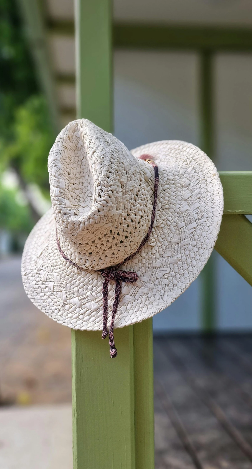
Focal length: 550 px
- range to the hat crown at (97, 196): 31 inches.
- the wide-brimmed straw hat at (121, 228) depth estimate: 32 inches.
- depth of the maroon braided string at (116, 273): 33 inches.
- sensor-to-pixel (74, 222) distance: 31 inches.
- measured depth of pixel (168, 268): 33 inches.
